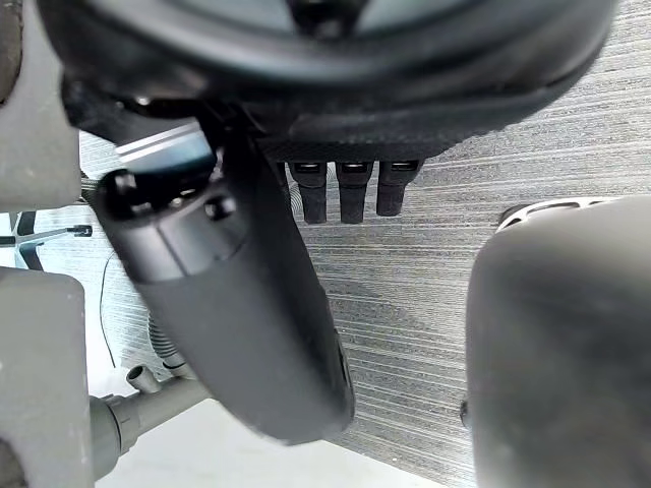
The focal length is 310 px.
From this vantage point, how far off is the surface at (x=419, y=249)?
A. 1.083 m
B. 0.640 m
B
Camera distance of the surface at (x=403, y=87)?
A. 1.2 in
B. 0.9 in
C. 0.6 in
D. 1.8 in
D
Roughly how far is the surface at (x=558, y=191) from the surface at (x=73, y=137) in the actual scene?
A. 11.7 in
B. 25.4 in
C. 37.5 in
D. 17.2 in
B
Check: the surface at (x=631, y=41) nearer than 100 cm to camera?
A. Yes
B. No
A
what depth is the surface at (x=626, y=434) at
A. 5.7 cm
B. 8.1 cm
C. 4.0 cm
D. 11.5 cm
D
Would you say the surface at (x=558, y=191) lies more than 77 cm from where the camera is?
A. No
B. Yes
A
